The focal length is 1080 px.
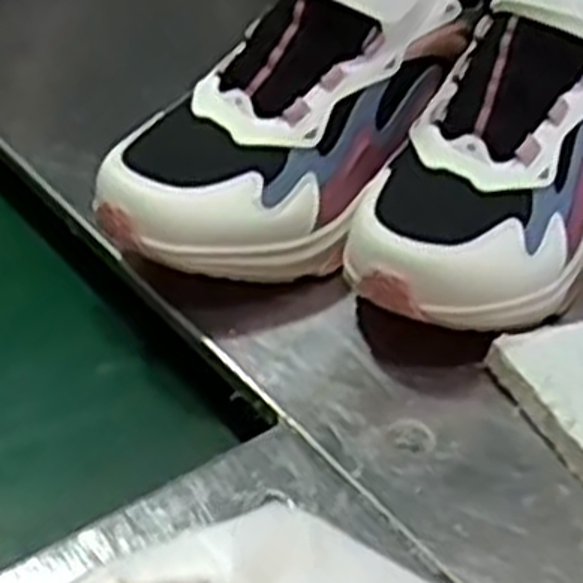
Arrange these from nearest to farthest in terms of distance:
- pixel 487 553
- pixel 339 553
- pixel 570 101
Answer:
pixel 339 553 → pixel 487 553 → pixel 570 101

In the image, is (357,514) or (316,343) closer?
(357,514)

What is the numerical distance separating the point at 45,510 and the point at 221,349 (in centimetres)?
10.2

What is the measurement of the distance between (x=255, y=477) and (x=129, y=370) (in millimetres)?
117

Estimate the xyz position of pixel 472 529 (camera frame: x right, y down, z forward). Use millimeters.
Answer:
(71, 93, 416)

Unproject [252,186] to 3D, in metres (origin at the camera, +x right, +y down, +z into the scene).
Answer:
(-0.017, -0.047, 0.489)

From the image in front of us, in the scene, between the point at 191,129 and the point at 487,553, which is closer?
the point at 487,553

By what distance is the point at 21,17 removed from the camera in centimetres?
135.1

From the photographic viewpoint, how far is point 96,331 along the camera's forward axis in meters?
0.538

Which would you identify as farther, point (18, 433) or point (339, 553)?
point (18, 433)

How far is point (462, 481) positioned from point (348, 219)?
12.7 centimetres

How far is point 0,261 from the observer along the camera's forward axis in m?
0.566

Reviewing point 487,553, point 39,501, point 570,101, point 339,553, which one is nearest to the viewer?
point 339,553

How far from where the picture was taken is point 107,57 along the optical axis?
4.577 feet

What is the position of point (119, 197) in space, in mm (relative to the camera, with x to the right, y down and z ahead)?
(-75, -41, 477)

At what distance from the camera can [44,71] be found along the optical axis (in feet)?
4.561

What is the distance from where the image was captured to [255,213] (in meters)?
0.486

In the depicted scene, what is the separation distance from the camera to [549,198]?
0.493m

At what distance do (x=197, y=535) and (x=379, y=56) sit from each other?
1.039 ft

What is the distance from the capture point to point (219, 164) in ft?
1.627

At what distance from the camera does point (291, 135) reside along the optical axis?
0.503 m

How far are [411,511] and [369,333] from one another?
0.098m

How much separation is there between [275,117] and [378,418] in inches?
5.81
